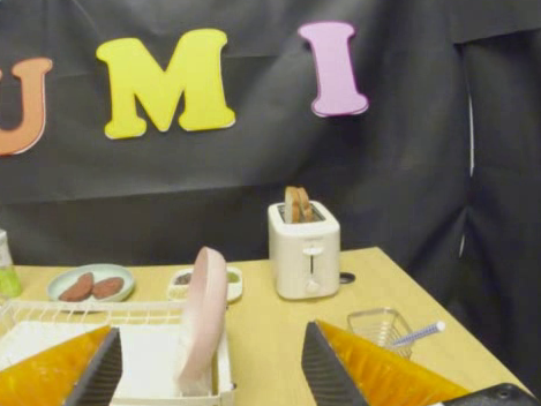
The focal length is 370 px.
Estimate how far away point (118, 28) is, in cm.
84.7
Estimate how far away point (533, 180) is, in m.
0.66
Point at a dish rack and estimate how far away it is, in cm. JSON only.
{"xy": [28, 324], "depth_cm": 56.1}
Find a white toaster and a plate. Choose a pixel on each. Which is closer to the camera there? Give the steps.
White toaster: at (300, 241), depth: about 62.2 cm
Plate: at (105, 270), depth: about 81.6 cm
Depths: 62.2 < 81.6
Answer: white toaster
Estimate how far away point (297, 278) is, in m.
0.64
